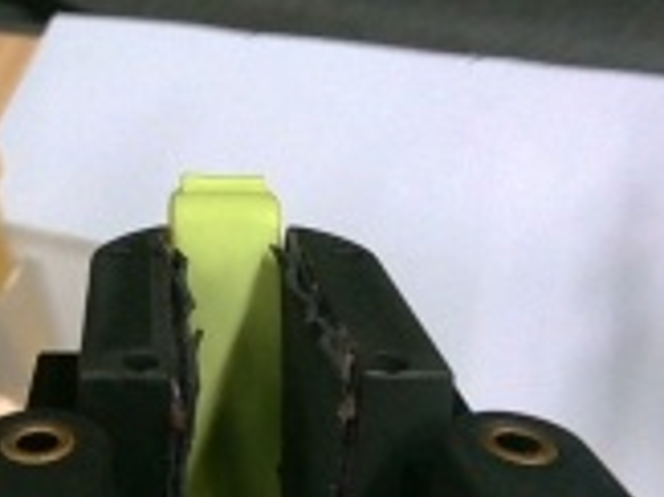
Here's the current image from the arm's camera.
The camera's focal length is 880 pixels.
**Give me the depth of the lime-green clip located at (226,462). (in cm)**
9.4 cm

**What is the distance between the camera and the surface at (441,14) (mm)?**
1470 mm

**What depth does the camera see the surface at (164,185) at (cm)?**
45.7 cm

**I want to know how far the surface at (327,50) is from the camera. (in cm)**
52.6 cm

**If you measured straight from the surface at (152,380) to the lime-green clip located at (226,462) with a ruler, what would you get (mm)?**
25 mm

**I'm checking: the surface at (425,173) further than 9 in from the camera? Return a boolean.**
True

